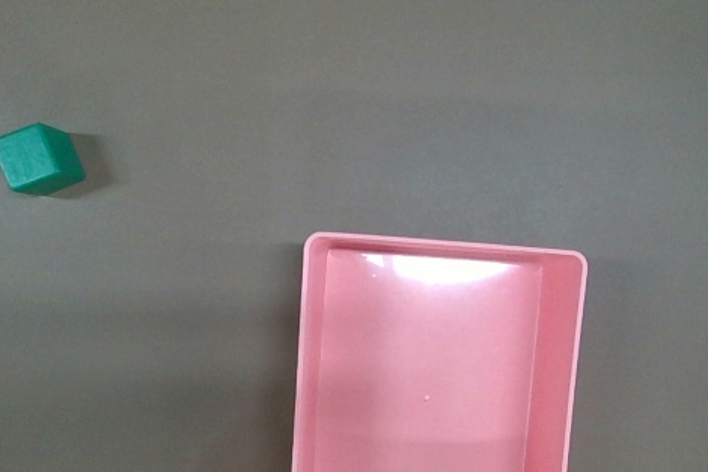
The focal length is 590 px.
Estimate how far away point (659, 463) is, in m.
0.609
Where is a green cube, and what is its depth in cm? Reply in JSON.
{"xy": [36, 156], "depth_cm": 52.2}
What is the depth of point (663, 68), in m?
0.577
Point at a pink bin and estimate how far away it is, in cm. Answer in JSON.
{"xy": [439, 344], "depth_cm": 59.2}
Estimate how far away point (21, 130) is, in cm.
52.1
